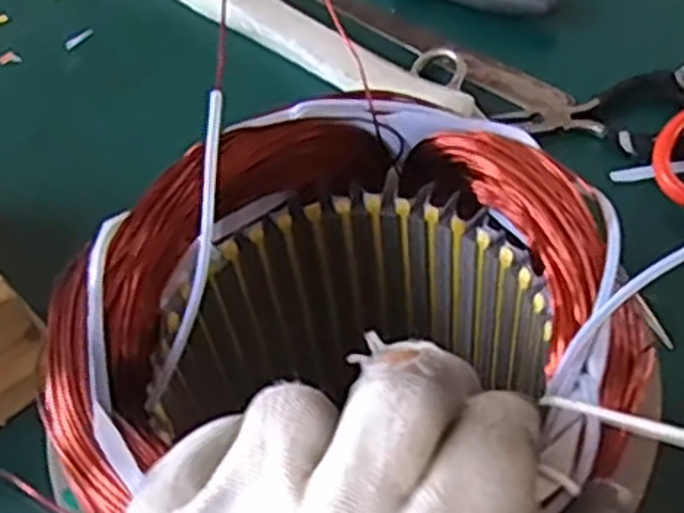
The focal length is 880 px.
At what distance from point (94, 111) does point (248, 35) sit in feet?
0.320

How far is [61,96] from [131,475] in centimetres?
37.7

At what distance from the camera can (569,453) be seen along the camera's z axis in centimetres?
18.3

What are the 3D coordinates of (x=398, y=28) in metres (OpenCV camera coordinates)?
(0.035, -0.139, 0.532)

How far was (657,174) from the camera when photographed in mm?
428

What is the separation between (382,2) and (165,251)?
14.23 inches

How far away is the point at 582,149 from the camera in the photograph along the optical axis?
17.86 inches

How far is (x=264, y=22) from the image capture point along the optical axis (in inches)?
20.30

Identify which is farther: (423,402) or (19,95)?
(19,95)

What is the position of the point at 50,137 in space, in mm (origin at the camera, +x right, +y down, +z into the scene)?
(-159, -66, 503)

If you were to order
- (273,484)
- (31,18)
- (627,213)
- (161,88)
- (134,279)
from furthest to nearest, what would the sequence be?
(31,18), (161,88), (627,213), (134,279), (273,484)

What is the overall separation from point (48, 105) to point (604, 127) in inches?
12.25

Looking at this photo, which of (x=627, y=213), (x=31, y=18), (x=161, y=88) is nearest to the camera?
(x=627, y=213)

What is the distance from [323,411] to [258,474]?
0.69 inches

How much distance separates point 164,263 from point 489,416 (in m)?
0.099

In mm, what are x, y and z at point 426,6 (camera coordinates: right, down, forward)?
(53, -157, 546)

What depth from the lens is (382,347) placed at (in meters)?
0.181

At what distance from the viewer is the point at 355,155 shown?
255 millimetres

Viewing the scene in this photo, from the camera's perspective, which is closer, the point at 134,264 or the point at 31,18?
the point at 134,264

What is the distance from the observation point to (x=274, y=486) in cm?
16.1

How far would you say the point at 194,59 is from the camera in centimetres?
51.6

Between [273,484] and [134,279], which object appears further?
[134,279]

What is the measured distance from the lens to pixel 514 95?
1.600 ft
